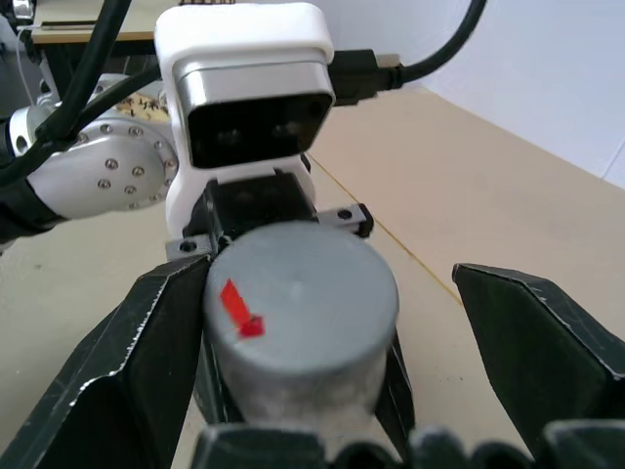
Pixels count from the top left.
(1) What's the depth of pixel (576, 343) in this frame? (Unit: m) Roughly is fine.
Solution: Estimated at 0.06m.
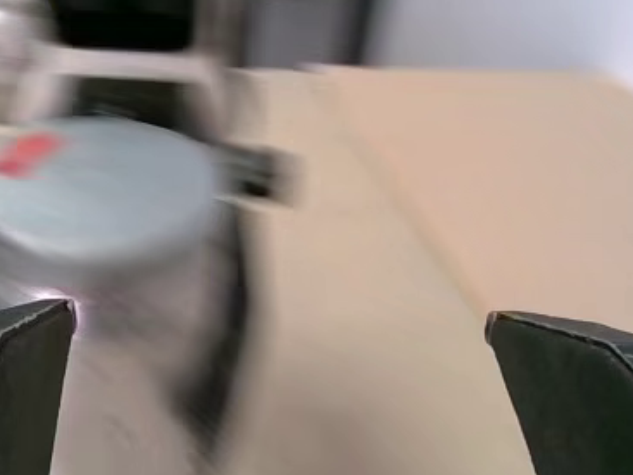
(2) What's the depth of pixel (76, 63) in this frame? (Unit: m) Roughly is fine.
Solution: Estimated at 0.16m.
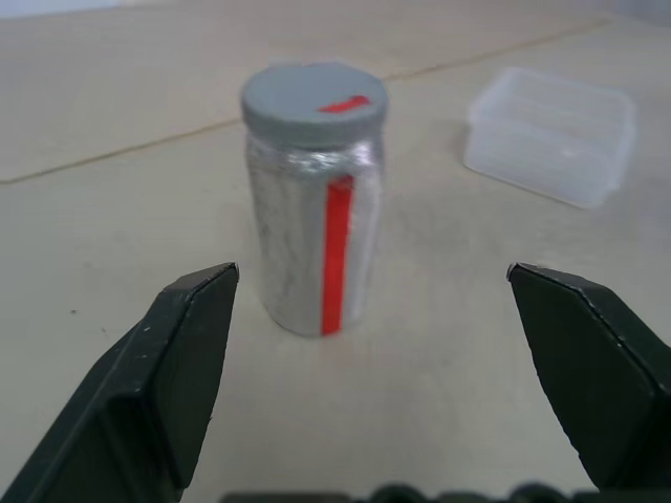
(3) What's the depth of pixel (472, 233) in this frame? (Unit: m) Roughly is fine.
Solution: Estimated at 0.23m.
